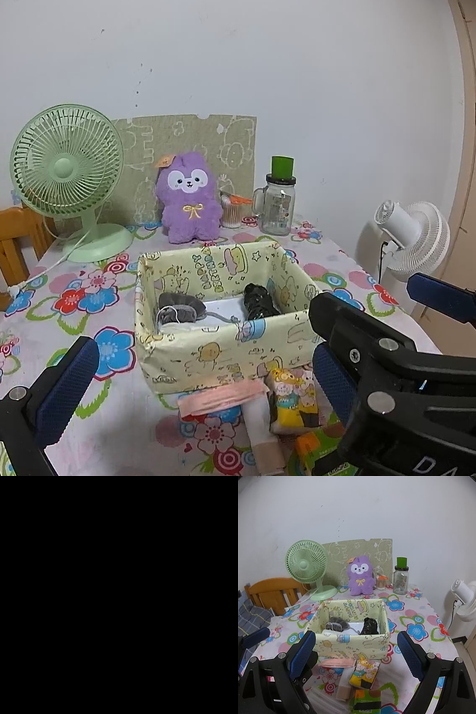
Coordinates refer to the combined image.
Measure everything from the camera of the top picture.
Question: the purple plush toy near (188,202) how wide
Answer: 5.2 inches

Question: From the camera, how far is the pale yellow patterned fabric box near (213,354)?
Answer: 8.7 inches

Question: Estimate the real-world distance between the green lid near (282,167) and the beige roll near (262,438).
Answer: 20.4 inches

